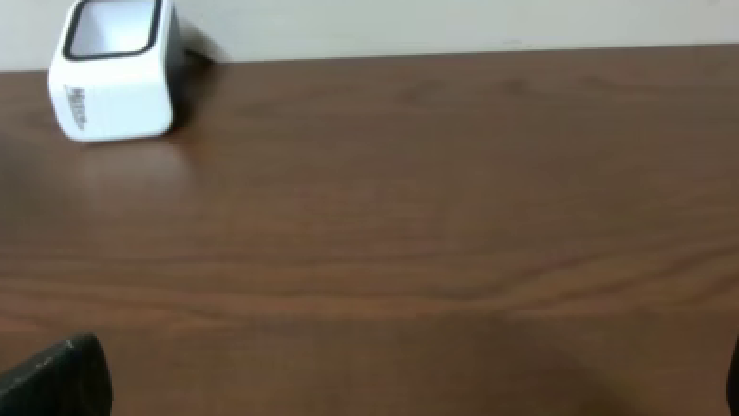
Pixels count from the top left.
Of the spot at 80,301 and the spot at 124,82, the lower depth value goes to the spot at 80,301.
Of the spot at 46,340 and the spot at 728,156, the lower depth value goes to the spot at 46,340.
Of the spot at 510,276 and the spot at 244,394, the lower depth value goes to the spot at 244,394.
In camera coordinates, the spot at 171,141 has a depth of 499 mm.
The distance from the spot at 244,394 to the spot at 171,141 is 264 mm.
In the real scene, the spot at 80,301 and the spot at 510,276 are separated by 240 mm, point to point.
